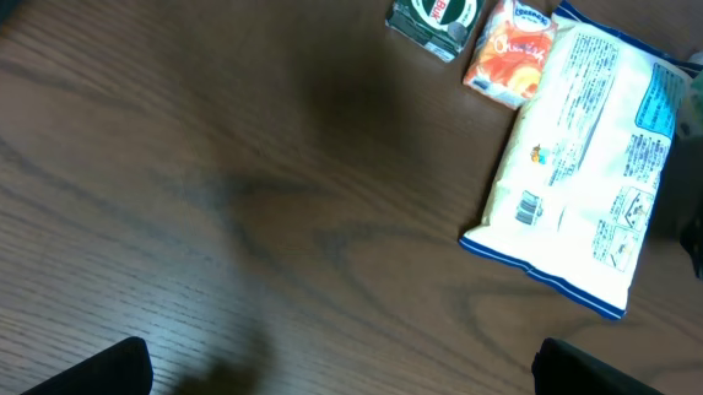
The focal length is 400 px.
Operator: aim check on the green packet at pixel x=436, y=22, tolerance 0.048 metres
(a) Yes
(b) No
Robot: (b)
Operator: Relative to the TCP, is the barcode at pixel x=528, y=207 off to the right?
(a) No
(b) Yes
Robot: (b)
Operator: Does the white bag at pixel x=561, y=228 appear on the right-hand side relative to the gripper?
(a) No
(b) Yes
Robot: (b)
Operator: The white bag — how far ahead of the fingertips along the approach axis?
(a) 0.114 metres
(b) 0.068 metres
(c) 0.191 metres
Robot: (c)
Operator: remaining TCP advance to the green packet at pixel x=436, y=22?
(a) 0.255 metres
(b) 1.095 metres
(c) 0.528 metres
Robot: (a)
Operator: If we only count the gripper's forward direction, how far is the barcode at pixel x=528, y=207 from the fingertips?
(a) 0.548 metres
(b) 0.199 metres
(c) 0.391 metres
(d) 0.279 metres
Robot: (b)
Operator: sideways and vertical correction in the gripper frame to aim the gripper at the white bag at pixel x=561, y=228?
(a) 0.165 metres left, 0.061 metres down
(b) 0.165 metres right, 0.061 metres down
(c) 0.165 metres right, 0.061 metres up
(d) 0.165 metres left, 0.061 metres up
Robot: (b)
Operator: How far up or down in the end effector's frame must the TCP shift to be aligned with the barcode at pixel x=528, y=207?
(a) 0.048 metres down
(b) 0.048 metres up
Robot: (a)
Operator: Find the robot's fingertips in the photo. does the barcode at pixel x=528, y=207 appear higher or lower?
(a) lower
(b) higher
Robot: (b)
